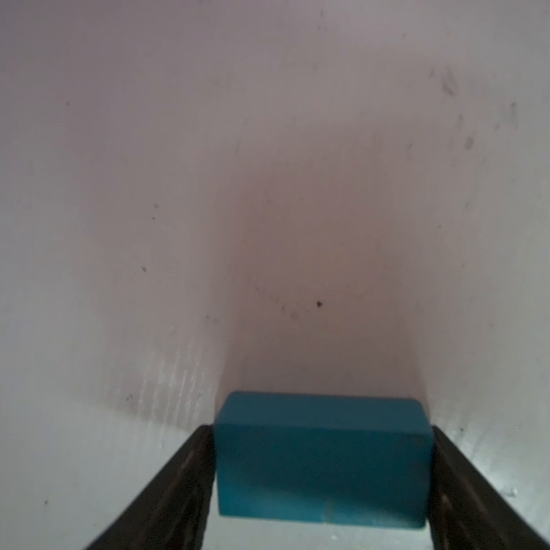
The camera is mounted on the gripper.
claw tip to the blue block at 322,476 distance: 1.3 cm
